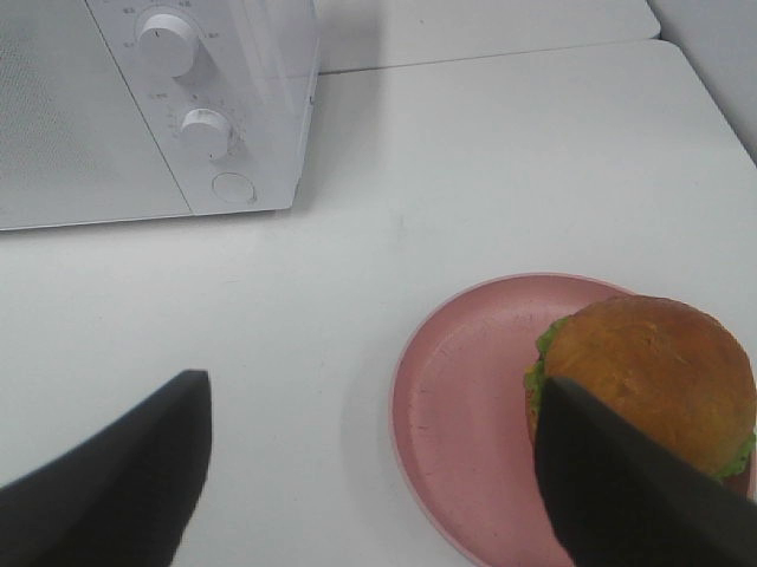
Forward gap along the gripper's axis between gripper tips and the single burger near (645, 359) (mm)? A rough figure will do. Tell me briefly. Roughly 146 millimetres.
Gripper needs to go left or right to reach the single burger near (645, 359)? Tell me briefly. Right, I think.
